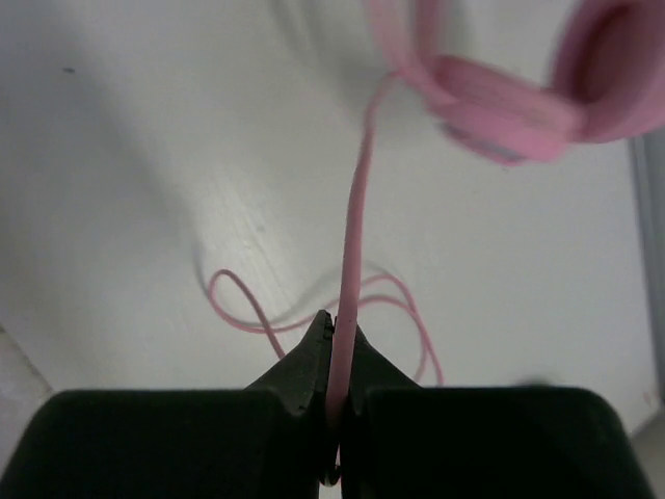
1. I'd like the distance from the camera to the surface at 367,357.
Around 9.6 cm.
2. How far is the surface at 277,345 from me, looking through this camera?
Around 39.6 cm.
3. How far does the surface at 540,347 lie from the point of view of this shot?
Around 54.6 cm.
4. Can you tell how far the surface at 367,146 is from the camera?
Around 38.8 cm.
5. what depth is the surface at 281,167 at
Around 36.2 cm.
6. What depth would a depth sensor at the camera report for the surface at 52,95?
Around 28.8 cm.
